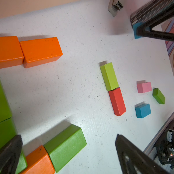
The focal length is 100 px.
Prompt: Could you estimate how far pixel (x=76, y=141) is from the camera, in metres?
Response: It's roughly 0.151m from the lens.

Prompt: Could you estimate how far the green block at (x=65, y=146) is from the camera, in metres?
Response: It's roughly 0.139m from the lens.

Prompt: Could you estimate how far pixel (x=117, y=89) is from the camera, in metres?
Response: It's roughly 0.258m from the lens.

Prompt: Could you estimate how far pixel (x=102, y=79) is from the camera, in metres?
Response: It's roughly 0.246m from the lens.

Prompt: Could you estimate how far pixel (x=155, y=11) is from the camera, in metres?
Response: It's roughly 0.330m from the lens.

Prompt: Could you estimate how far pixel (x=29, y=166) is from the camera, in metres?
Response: It's roughly 0.108m from the lens.

